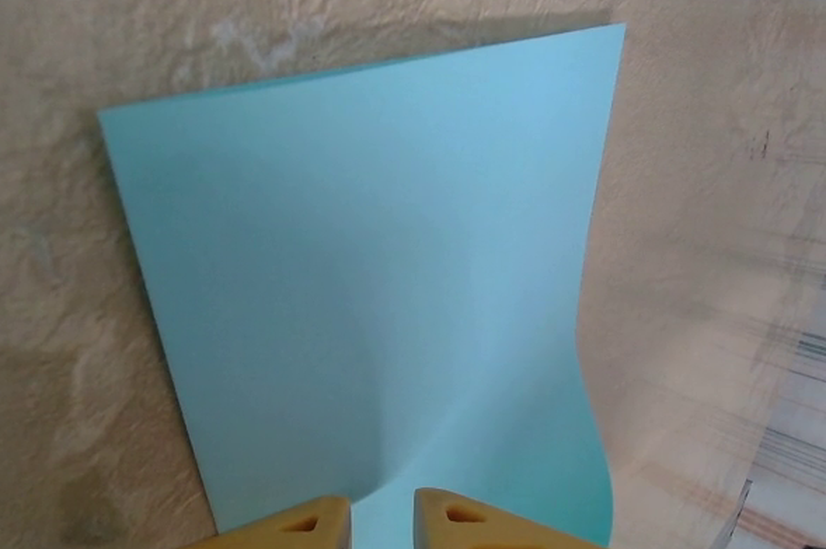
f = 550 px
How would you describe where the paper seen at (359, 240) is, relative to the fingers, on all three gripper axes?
0.2 cm to the left; 4.8 cm up; 0.3 cm forward
